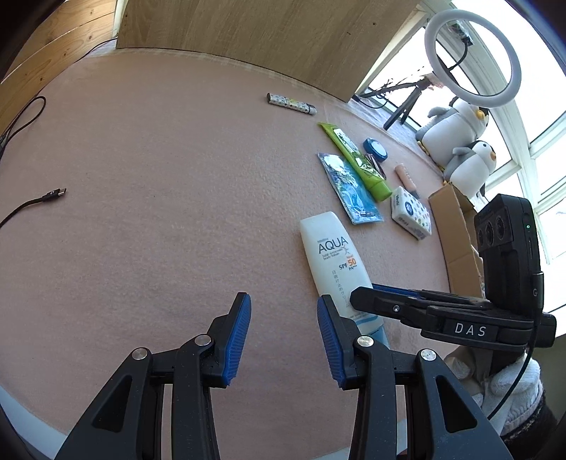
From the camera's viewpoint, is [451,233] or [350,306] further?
[451,233]

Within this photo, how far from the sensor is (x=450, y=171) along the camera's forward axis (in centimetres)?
46.4

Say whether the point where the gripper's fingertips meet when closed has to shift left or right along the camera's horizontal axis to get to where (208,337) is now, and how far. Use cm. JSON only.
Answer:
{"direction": "left", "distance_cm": 3.0}

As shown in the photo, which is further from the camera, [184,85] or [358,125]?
[358,125]

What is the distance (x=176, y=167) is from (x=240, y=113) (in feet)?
0.410

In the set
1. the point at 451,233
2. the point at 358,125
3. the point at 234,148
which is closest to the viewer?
the point at 234,148

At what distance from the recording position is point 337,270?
177 mm

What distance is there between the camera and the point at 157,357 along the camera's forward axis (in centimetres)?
6.6

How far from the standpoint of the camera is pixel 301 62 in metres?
0.327

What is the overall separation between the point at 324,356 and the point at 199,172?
20.0cm

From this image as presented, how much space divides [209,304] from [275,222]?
9.4cm

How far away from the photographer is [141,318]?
4.80 inches

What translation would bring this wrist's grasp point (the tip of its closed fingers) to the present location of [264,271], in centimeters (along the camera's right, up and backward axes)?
(-1.6, 1.1, -4.6)

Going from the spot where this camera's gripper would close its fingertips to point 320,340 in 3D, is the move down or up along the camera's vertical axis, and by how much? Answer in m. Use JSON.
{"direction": "down", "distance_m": 0.050}

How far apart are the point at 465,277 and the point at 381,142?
0.307 metres

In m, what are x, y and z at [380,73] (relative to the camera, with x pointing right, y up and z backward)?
(0.258, 0.451, -0.412)

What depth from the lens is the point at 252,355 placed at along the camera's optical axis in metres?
0.145

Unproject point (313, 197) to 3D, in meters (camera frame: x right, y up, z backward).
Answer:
(0.032, 0.048, -0.232)

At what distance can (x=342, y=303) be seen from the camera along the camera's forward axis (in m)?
0.166

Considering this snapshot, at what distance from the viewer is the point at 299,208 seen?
0.716 feet

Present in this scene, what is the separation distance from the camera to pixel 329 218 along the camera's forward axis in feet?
0.655

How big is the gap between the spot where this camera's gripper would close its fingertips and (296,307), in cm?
5.0

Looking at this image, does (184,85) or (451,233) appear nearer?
(184,85)

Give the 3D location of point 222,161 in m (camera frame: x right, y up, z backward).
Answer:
(-0.062, 0.080, -0.201)

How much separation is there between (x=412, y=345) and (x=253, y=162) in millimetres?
285

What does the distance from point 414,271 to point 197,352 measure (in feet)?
0.953

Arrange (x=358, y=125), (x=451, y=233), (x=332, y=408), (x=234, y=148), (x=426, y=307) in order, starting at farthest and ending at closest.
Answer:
(x=358, y=125), (x=451, y=233), (x=234, y=148), (x=332, y=408), (x=426, y=307)
